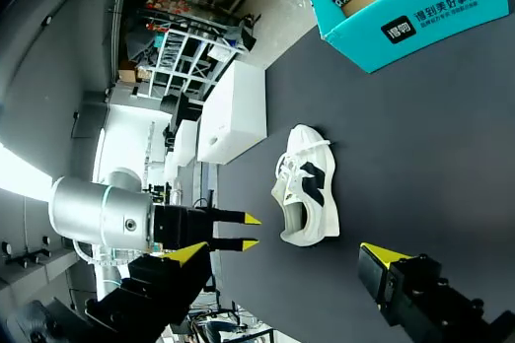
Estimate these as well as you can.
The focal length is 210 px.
Would you mind estimating how wide the shoe at (304, 171) is?
=> Approx. 12.9 centimeters.
